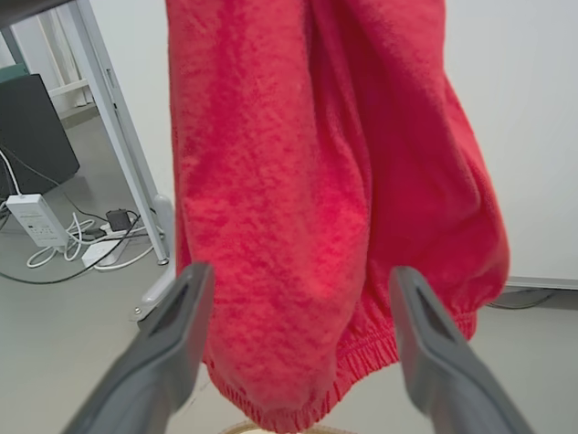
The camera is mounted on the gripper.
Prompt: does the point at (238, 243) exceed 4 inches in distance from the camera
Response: Yes.

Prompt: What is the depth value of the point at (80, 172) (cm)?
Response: 220 centimetres.

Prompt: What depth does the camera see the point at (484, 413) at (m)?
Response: 0.06 metres.

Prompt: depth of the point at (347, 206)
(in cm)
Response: 15 centimetres.

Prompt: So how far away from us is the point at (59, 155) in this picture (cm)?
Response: 212 centimetres.

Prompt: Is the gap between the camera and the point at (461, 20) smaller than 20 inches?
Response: No.

